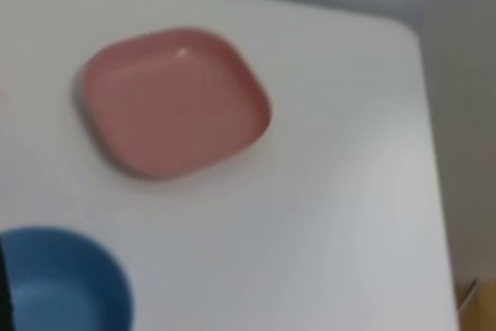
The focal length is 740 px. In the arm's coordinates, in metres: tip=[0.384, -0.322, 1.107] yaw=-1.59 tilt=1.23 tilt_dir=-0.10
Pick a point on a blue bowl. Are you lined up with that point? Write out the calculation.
Blue bowl: pixel (49, 309)
Spot straight below the gripper: below the image
Offset right in the image ≈ -0.070 m
Offset up in the image ≈ 0.180 m
Image right, in the arm's axes = (cos(yaw), sin(yaw)) = (cos(-1.59), sin(-1.59)) = (-0.019, -1.000)
Image up, in the arm's axes = (-sin(yaw), cos(yaw)) = (1.000, -0.019)
Move = offset right × image right + offset up × image up = -0.070 × (-0.019, -1.000) + 0.180 × (1.000, -0.019) = (0.181, 0.067) m
New position = tip + move = (0.384, -0.322) + (0.181, 0.067) = (0.565, -0.255) m
Length of the move = √(0.181² + 0.067²) = 0.193 m
Lined up (within 0.02 m)? 0.193 ≥ 0.02, so no
